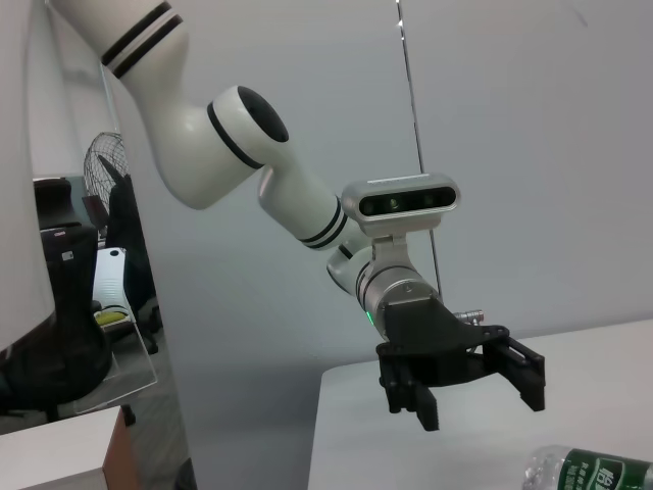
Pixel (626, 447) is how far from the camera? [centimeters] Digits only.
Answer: 55.5
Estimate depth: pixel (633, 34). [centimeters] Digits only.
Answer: 81.0
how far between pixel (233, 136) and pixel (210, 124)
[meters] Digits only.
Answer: 0.019
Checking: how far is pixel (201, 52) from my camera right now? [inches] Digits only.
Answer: 32.6
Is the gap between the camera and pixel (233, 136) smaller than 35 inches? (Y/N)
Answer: Y
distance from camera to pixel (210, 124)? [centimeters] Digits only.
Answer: 47.0
